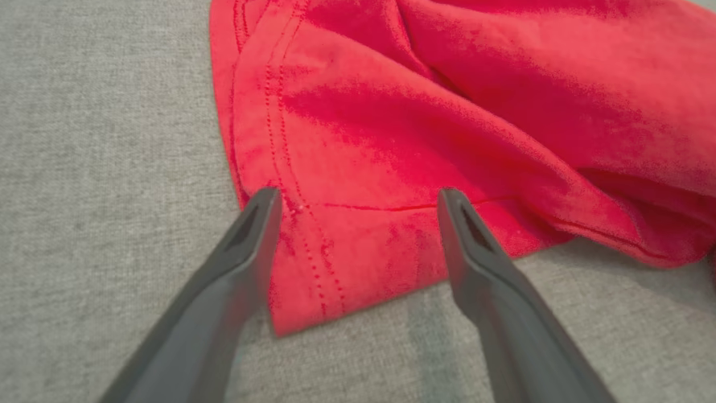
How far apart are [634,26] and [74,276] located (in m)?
0.197

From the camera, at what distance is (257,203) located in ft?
0.313

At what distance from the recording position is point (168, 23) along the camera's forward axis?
0.170 m

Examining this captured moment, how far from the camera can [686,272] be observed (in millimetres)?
142

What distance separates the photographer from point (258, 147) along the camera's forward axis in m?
0.127

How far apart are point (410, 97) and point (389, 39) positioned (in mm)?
34

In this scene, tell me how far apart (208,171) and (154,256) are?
32 millimetres

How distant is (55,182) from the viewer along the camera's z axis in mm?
110

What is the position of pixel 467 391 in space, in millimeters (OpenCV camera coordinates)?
(28, 48, 102)

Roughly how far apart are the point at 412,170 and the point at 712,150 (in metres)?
0.082

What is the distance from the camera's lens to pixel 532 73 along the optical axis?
0.126 m

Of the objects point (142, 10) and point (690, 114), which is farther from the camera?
point (142, 10)

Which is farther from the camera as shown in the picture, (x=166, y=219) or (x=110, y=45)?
(x=110, y=45)

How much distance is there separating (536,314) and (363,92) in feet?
0.308

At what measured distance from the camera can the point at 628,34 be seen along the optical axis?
0.449 ft

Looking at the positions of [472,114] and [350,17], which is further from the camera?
[350,17]

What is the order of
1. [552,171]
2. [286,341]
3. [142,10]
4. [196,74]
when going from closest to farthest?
[286,341] → [552,171] → [196,74] → [142,10]

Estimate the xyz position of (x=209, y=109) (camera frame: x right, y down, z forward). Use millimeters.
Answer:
(-54, -34, 140)

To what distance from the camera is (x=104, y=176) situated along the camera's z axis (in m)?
0.115

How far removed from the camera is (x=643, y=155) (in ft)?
0.362

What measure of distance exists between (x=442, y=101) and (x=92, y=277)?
0.115 metres

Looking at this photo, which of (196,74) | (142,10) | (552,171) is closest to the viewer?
(552,171)

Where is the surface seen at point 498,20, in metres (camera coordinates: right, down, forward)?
(0.053, -0.068, 0.144)
